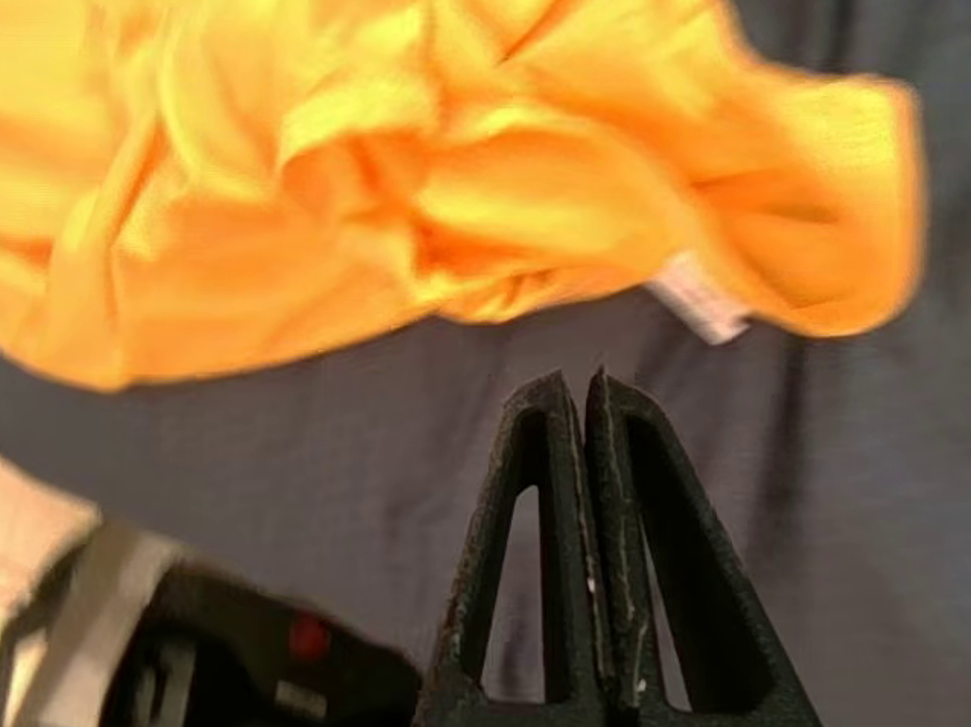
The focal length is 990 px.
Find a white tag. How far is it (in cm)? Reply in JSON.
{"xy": [681, 285], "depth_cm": 27.8}
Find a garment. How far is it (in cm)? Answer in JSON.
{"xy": [323, 125], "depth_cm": 27.9}
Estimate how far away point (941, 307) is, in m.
0.262
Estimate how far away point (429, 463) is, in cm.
33.6
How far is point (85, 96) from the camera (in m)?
0.349
